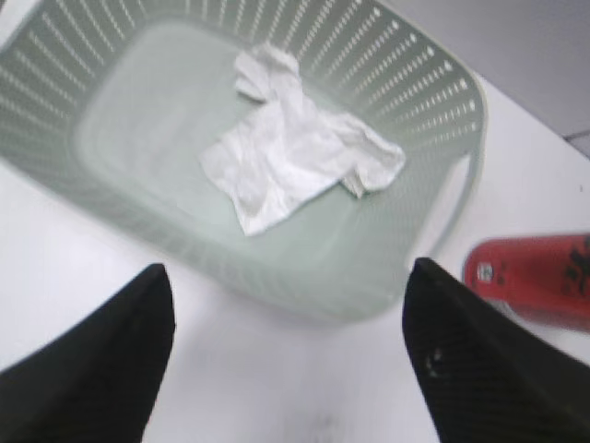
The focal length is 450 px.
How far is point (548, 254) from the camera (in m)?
0.233
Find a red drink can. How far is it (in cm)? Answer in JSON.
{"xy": [535, 276], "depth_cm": 23.8}
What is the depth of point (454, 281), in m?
0.105
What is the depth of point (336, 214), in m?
0.288
